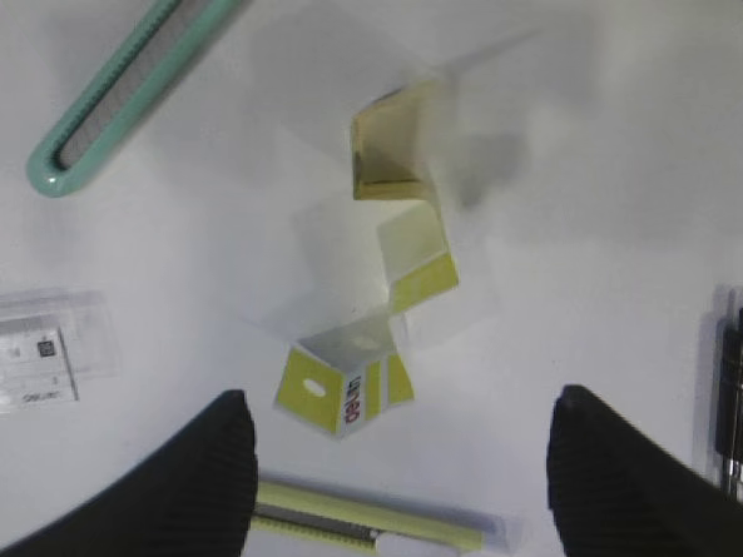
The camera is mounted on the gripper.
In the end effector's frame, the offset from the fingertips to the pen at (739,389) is 11 cm to the right, 4 cm down and 6 cm forward.
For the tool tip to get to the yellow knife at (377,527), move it 1 cm to the left, 9 cm down and 6 cm forward.
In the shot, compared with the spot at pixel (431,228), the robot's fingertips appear lower.
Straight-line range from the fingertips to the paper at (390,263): 8 cm.
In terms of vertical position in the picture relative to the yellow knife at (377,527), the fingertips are further up.
